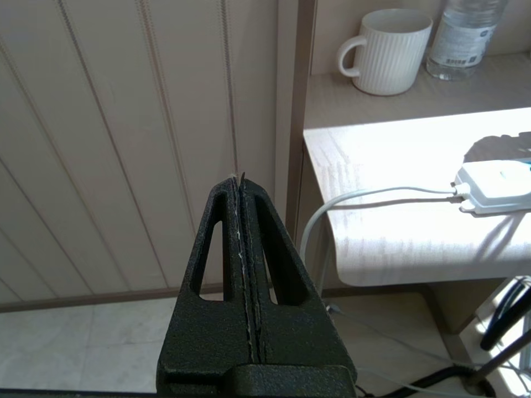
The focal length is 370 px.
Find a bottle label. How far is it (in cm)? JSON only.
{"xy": [462, 43], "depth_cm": 55.6}
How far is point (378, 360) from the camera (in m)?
1.089
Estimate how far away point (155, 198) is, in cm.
94.1
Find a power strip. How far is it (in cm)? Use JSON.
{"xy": [504, 186], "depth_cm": 40.6}
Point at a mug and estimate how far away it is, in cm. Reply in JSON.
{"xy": [395, 47], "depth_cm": 53.1}
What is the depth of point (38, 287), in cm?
123.9
